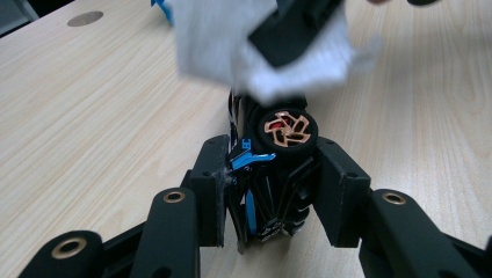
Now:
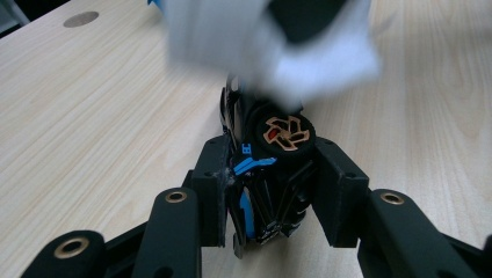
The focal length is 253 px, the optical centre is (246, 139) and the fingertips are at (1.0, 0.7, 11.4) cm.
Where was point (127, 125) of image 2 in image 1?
[122, 129]
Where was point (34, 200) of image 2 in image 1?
[24, 203]
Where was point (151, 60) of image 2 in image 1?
[152, 63]
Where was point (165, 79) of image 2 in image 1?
[164, 82]
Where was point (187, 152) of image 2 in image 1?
[182, 160]
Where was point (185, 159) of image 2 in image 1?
[179, 167]
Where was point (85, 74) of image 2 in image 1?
[85, 75]
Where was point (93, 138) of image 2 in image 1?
[87, 141]
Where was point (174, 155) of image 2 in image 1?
[169, 163]
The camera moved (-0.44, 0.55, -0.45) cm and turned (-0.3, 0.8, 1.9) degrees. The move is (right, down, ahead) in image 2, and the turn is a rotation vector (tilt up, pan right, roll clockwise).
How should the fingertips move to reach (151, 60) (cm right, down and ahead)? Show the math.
Same point in image 1: (152, 63)
Lens distortion: small
Without the rotation = (152, 63) rotated by (0.3, -0.8, -1.9) degrees = (145, 64)
Disparity in x = 145 − 151 = -6 px, too small to triangulate
Depth by eye ≈ 26.0 cm
Right of the camera = (x − centre x) × depth / focal length = (151 − 246) × 26.0 / 253 = -9.8 cm
Down from the camera = (y − centre y) × depth / focal length = (60 − 139) × 26.0 / 253 = -8.1 cm
Offset = (right, down, depth) − fingertips = (-9.8, -8.1, 26.0) − (1.0, 0.7, 11.4) = (-10.8, -8.8, 14.6) cm
Would the fingertips close on that exact spot? no
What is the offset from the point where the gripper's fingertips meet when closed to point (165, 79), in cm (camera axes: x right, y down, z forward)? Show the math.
Same point in image 1: (164, 82)
Lens distortion: small
Without the rotation = (164, 82) rotated by (0.3, -0.8, -1.9) degrees = (158, 83)
Disparity in x = 158 − 165 = -7 px, too small to triangulate
Depth by eye ≈ 23.6 cm
Right of the camera = (x − centre x) × depth / focal length = (165 − 246) × 23.6 / 253 = -7.6 cm
Down from the camera = (y − centre y) × depth / focal length = (79 − 139) × 23.6 / 253 = -5.6 cm
Offset = (right, down, depth) − fingertips = (-7.6, -5.6, 23.6) − (1.0, 0.7, 11.4) = (-8.6, -6.3, 12.2) cm
Would the fingertips close on that exact spot? no
